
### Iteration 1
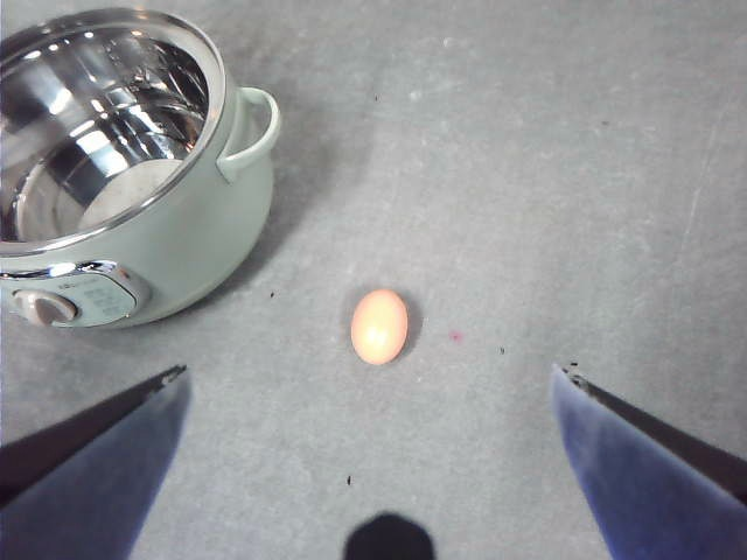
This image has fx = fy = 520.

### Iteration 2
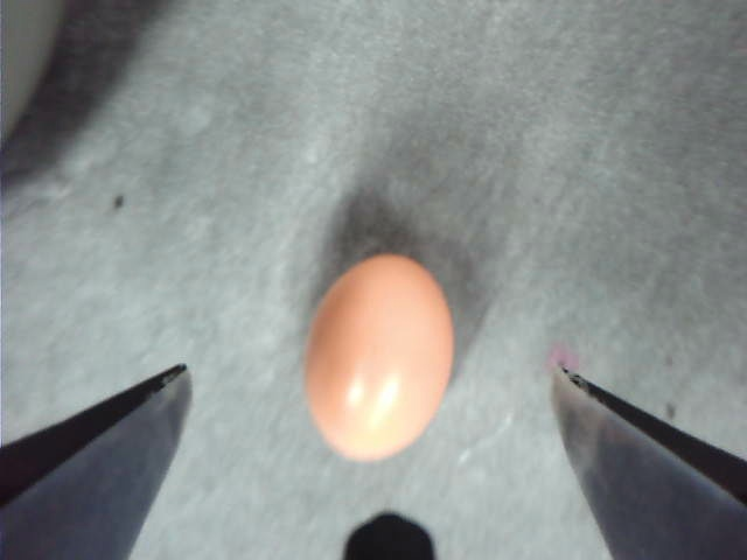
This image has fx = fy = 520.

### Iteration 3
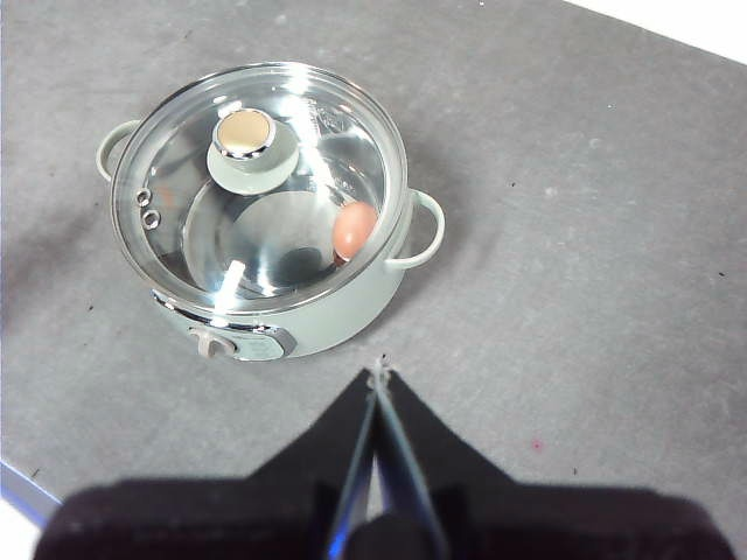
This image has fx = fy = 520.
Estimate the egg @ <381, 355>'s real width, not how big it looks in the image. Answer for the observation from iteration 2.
around 4.3 cm
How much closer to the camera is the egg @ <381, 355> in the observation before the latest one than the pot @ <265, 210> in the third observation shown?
40.5 cm
